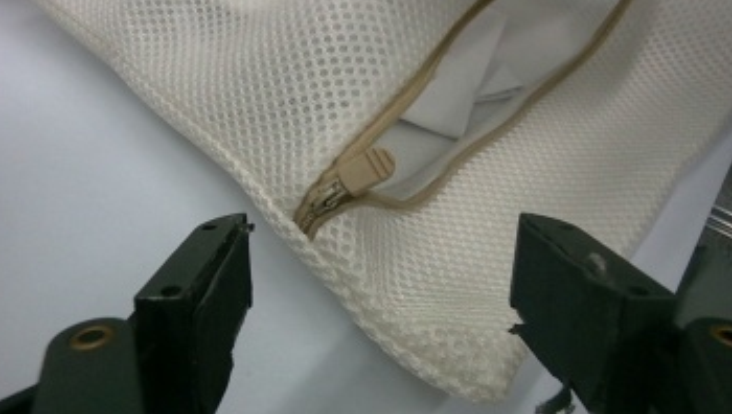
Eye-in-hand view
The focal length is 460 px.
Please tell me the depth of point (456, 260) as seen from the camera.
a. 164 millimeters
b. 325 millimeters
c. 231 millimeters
a.
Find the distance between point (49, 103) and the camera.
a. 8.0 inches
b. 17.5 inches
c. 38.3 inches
a.
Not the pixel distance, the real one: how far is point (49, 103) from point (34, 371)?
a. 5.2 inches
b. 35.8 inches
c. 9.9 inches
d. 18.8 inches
a.
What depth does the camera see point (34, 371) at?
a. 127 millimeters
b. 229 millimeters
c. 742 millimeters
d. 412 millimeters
a.
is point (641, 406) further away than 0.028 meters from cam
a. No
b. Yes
b.
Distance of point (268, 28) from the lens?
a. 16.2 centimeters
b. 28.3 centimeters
a.
